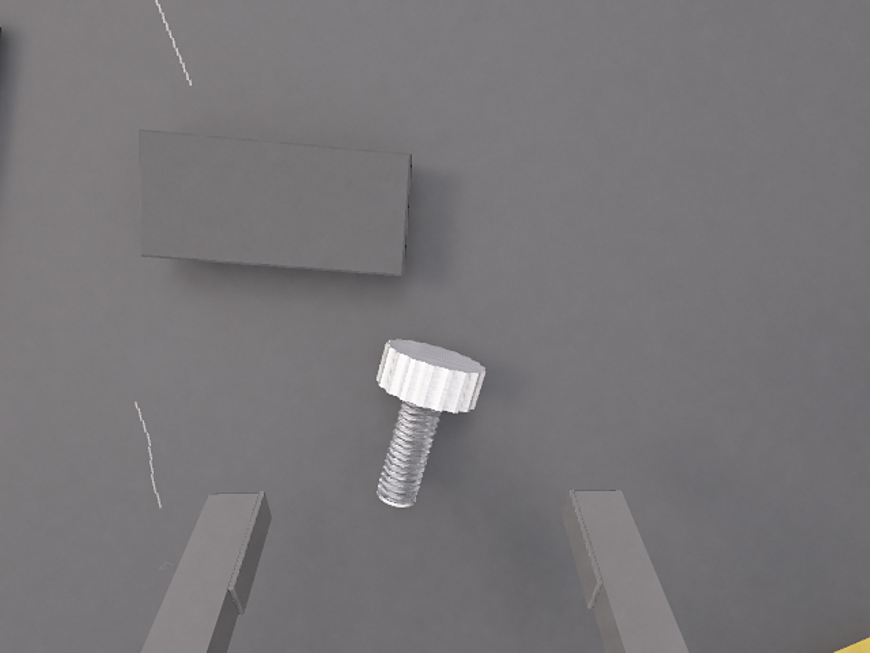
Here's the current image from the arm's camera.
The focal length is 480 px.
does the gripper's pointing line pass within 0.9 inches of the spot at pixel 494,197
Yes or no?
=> no
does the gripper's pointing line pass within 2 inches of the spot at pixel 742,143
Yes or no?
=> no
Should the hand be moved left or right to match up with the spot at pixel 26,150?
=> Confirmed: left.
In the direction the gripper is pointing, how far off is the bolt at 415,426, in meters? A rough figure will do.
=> Roughly 0.04 meters ahead of the tips.
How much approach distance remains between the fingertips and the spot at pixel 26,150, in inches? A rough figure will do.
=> Roughly 4 inches ahead of the tips.
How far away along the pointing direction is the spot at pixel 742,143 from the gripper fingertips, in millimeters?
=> 114 millimeters ahead.
